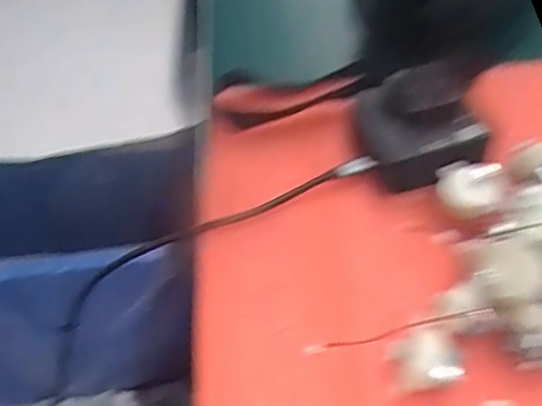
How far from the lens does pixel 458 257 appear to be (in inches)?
13.12

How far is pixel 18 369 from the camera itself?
26.51 inches

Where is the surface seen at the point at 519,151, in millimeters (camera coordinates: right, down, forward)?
(154, -32, 374)

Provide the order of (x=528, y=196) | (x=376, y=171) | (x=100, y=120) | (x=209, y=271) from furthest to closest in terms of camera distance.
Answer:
(x=100, y=120)
(x=376, y=171)
(x=209, y=271)
(x=528, y=196)

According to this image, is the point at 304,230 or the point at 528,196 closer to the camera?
the point at 528,196

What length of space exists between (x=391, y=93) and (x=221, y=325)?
18.8cm

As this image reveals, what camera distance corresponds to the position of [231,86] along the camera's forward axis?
1.517 ft

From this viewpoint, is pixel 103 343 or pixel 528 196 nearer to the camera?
pixel 528 196

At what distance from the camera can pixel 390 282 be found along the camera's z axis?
0.34 metres

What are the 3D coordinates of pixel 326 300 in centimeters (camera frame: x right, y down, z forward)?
(3.1, 5.5, 34.0)

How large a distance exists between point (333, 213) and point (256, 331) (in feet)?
0.31

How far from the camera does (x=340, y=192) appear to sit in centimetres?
39.2

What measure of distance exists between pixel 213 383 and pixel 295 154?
17.6 centimetres

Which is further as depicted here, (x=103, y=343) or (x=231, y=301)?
(x=103, y=343)

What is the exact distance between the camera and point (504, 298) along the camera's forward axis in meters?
0.30

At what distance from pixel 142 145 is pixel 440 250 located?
1.312ft

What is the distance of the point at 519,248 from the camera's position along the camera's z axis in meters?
0.30

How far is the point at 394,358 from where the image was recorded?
0.30 meters

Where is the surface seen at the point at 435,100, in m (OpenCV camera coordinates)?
(0.105, -0.066, 0.386)

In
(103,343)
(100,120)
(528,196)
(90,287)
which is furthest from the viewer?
(100,120)

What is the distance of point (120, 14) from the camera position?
1.06m

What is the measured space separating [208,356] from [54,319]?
365mm

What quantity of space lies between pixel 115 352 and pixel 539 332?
508mm
